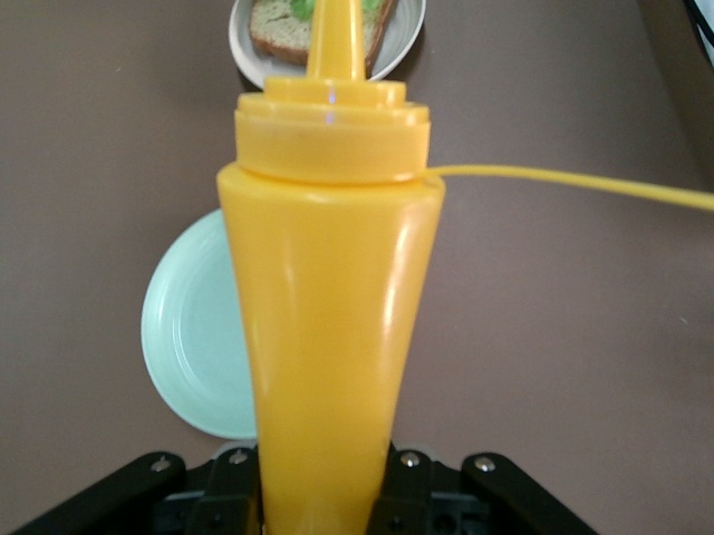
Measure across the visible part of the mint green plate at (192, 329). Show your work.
Physical size ≈ 16.9 cm
Edge pixels: (176, 239), (208, 433)
Apparent size = sqrt((208 - 176)^2 + (433 - 239)^2) = 197 px
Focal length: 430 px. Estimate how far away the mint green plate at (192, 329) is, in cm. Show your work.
Depth = focal length * physical size / apparent size = 430 * 16.9 / 197 = 36.9 cm
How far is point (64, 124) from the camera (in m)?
0.477
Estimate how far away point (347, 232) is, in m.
0.074
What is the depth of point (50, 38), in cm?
51.3
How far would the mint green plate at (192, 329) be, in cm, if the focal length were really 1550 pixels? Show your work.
Depth = focal length * physical size / apparent size = 1550 * 16.9 / 197 = 133.0 cm
